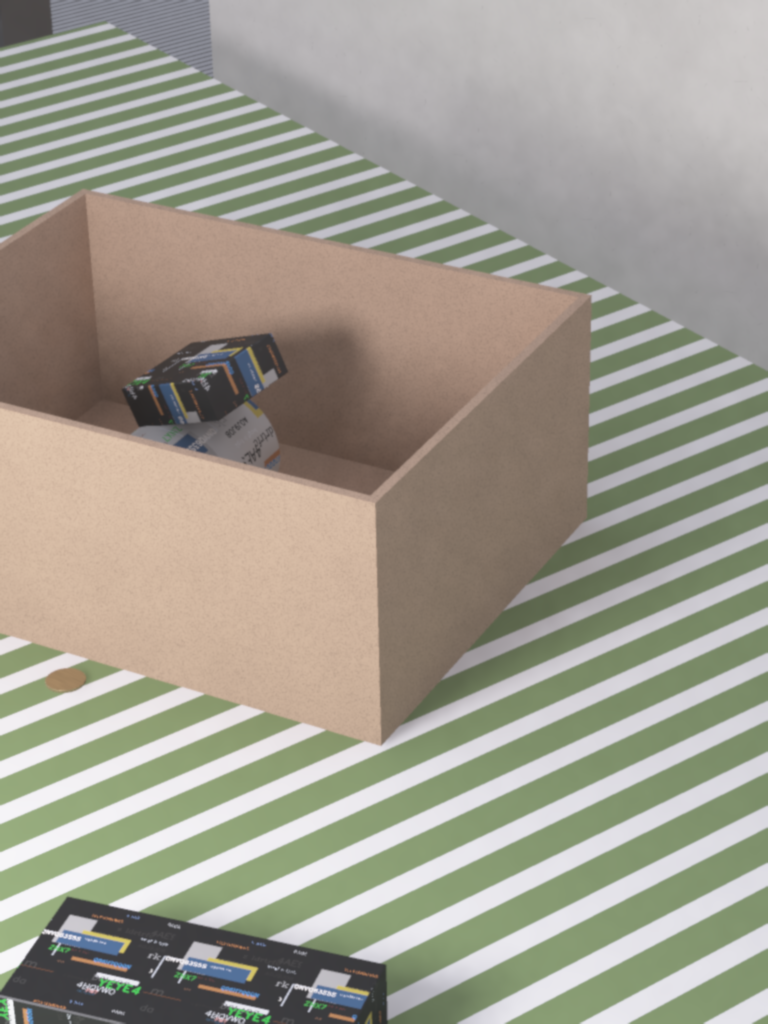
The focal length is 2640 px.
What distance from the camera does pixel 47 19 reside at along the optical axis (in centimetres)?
407.9

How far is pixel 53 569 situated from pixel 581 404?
37.1 centimetres

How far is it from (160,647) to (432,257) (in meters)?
0.64

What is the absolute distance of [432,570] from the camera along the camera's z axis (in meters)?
1.60

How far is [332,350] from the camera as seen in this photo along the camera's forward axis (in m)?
1.85

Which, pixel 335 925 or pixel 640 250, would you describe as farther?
pixel 640 250

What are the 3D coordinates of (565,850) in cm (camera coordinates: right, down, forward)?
(10.3, 19.3, 150.3)

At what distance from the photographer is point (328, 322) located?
1.84 m

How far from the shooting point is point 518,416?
1.67 metres

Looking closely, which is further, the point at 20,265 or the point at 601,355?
the point at 601,355

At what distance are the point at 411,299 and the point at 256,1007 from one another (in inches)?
24.20

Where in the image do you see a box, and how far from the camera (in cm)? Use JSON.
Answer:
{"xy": [205, 380], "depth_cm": 170.2}

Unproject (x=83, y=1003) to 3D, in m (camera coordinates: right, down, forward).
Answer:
(-0.152, 0.249, 1.337)

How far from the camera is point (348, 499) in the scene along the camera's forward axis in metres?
1.51

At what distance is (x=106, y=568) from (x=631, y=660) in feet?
1.10

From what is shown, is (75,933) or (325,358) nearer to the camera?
(75,933)

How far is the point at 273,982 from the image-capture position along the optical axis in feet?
4.42

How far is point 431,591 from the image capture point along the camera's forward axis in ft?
5.28
